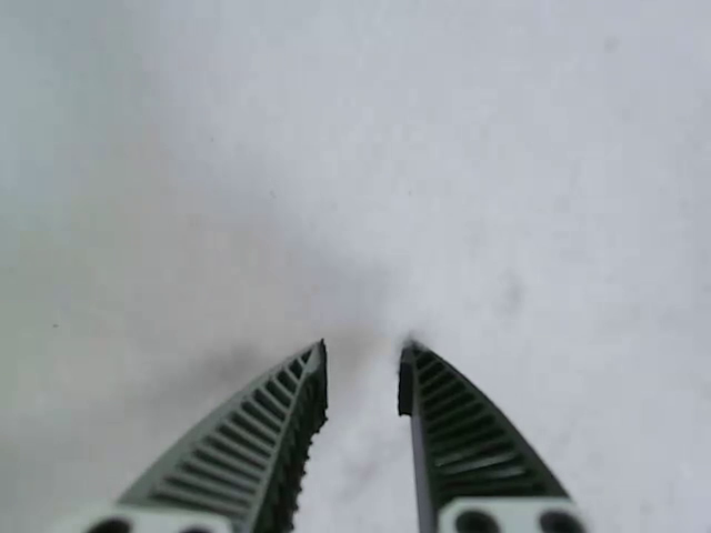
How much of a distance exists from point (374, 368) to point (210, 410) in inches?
1.80

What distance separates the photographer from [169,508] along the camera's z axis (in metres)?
0.078

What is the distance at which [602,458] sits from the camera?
140mm

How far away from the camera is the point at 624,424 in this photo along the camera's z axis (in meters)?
0.141

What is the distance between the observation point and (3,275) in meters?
0.135

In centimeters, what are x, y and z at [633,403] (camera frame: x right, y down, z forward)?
(7.8, 3.8, 14.1)

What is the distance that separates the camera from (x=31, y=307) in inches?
5.29

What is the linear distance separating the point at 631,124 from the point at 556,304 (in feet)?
0.186

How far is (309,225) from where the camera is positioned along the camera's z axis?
5.48 inches

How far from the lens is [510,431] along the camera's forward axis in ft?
0.309

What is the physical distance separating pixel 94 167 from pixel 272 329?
65 millimetres

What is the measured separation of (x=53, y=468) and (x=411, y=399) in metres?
0.097

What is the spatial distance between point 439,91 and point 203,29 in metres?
0.068

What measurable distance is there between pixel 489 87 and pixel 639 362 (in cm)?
8.9

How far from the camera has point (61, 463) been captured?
133 millimetres

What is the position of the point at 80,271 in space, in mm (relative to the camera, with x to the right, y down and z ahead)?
(-74, 1, 136)

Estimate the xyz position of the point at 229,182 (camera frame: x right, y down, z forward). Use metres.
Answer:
(-0.035, -0.024, 0.139)

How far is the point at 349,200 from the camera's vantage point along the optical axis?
140mm
